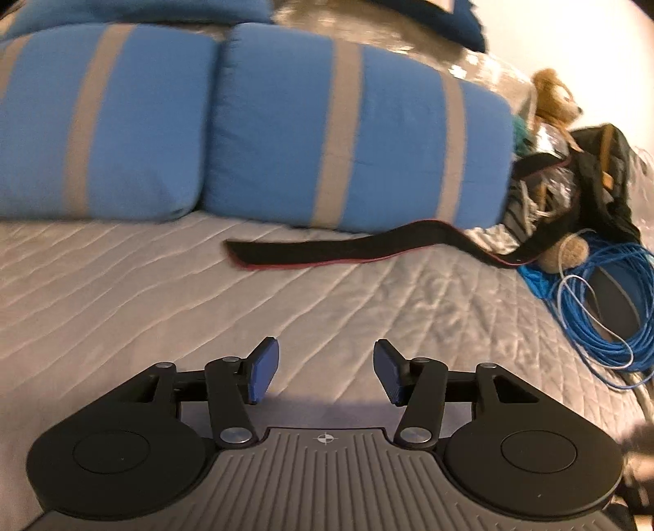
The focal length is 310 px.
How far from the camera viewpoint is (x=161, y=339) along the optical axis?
25.0 centimetres

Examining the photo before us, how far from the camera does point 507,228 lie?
0.558 m

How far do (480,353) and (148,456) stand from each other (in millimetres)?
363

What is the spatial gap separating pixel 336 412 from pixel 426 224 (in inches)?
13.70

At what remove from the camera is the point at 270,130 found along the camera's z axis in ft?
1.287

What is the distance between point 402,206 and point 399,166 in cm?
6.6

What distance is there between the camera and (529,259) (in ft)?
1.664

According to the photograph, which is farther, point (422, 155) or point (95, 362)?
point (422, 155)

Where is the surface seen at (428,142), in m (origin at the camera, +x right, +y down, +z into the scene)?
(0.174, -0.217, 0.456)

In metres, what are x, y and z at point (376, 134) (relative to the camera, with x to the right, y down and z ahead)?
(0.079, -0.212, 0.429)

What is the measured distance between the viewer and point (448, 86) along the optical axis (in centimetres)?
44.6

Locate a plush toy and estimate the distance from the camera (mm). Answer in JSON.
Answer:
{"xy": [552, 98], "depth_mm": 616}

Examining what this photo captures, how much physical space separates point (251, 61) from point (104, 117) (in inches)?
8.97

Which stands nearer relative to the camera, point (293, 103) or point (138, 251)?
point (138, 251)

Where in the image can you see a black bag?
[593,172]

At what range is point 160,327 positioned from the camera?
260 mm

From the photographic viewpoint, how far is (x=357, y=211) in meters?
0.469

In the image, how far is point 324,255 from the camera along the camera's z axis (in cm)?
42.0

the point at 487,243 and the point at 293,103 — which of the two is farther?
the point at 487,243
